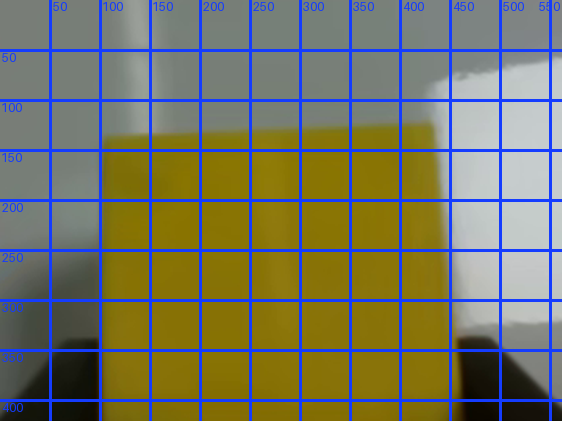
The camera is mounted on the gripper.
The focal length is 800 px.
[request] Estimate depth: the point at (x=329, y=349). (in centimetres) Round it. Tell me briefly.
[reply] The depth is 10 centimeters.
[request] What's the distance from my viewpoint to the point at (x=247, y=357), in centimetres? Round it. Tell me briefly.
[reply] Close to 10 centimeters.
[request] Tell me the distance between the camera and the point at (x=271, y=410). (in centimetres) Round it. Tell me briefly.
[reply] I'd estimate 10 centimeters.
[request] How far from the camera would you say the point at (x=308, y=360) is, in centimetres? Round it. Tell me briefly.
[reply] Maybe 10 centimeters.
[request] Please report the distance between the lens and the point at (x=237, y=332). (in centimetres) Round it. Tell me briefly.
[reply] Estimated at 10 centimeters.
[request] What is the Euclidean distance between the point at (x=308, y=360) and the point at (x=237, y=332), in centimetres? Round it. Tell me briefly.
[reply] I'd say 1 centimeter.
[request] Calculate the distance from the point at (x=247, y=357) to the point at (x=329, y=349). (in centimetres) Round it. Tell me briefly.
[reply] About 1 centimeter.
